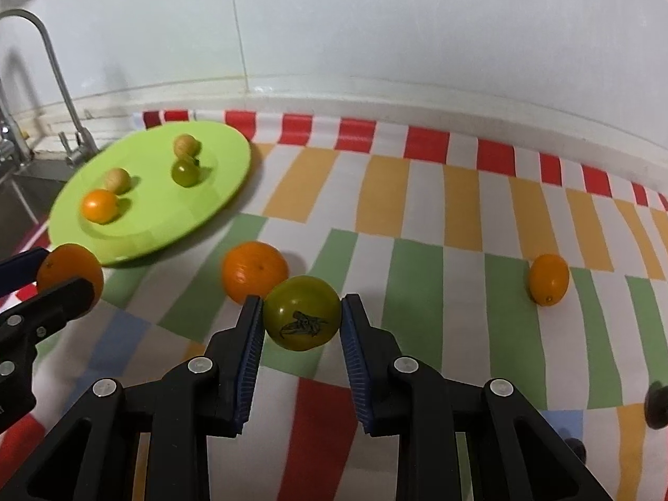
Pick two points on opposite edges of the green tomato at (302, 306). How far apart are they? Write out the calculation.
Real size: about 2.9 cm
Opposite edges: (302, 275), (302, 352)
Size in pixels = 352 - 275 = 77 px
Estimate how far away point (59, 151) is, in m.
0.438
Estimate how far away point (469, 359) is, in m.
0.154
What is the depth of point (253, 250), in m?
0.185
